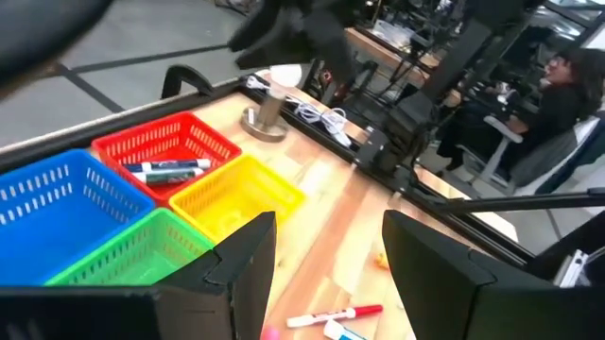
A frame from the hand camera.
If the blue marker @ 147,166 should be pushed away from the red marker @ 352,313, do the fingers go on its right or left side in the camera image?
[a] right
[b] left
[a] right
To push the red marker @ 352,313 closer to the blue marker @ 147,166, which way in the camera image should the gripper shove it, right or left?
[a] left
[b] right
[a] left
If you crop this photo a little at a time from the top edge, which of the blue marker @ 147,166 or the red marker @ 352,313 gets cut off first?
[a] the red marker
[b] the blue marker
[b] the blue marker
If the screen darkens row by row starting at the top, which of the blue marker @ 147,166 or the red marker @ 352,313 goes dark first?
[a] the red marker
[b] the blue marker
[b] the blue marker
